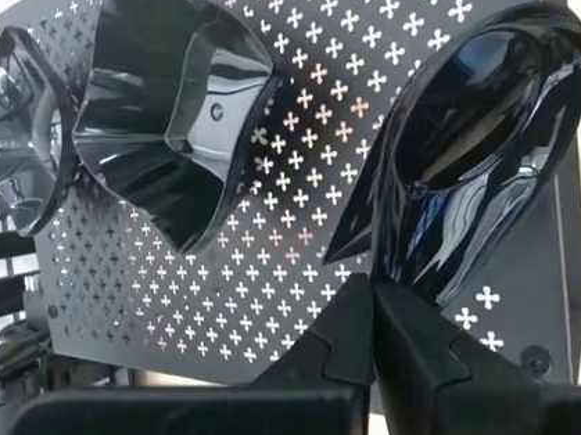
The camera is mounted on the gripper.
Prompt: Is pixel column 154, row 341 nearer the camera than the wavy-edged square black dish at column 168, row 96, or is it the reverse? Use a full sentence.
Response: Comparing pixel column 154, row 341 with the wavy-edged square black dish at column 168, row 96, the nearer to the camera is the wavy-edged square black dish at column 168, row 96.

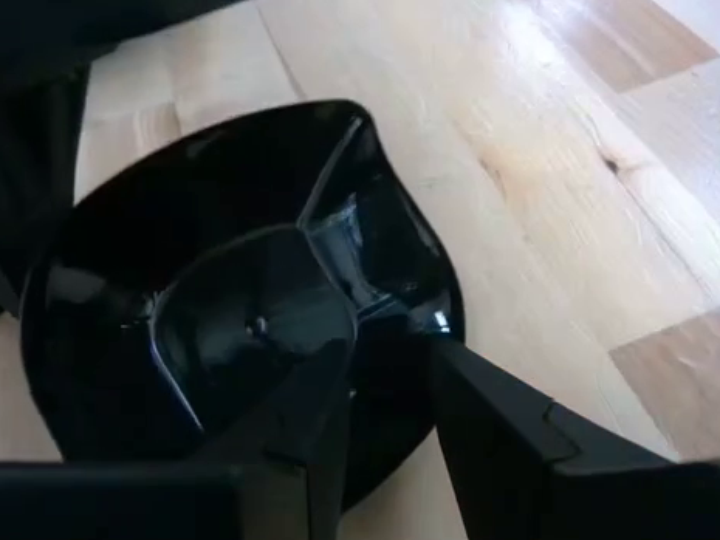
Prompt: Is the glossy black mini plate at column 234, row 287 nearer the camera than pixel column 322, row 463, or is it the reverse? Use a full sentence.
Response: Comparing the glossy black mini plate at column 234, row 287 with pixel column 322, row 463, the nearer to the camera is pixel column 322, row 463.

